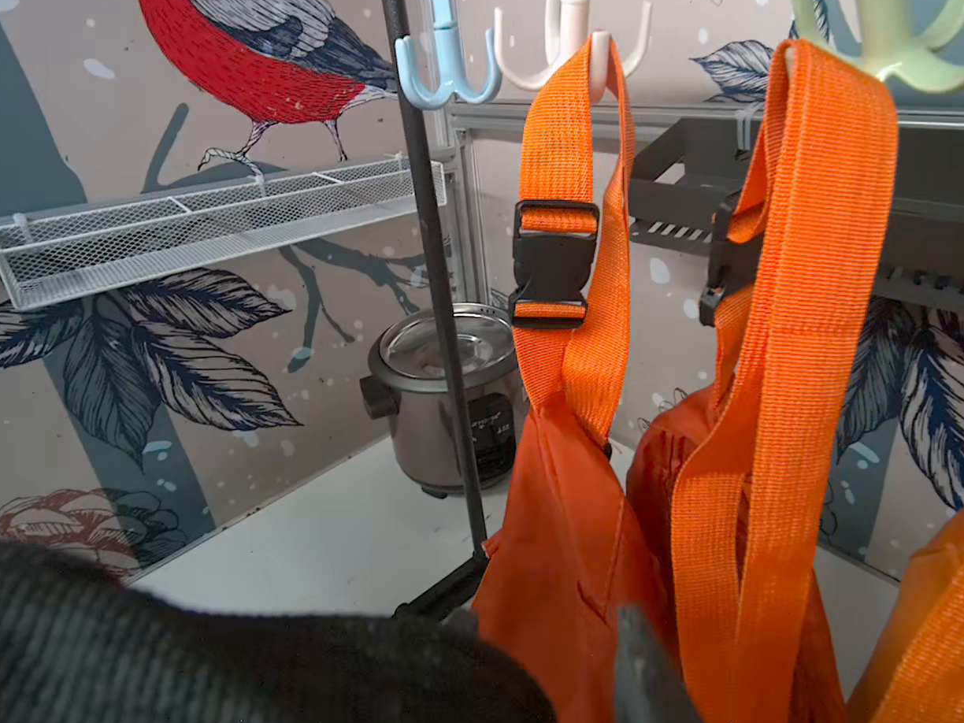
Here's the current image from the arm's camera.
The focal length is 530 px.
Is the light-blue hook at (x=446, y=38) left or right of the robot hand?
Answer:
left
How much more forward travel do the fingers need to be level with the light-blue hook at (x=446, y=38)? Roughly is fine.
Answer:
31 centimeters
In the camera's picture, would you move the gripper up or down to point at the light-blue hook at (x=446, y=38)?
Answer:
up
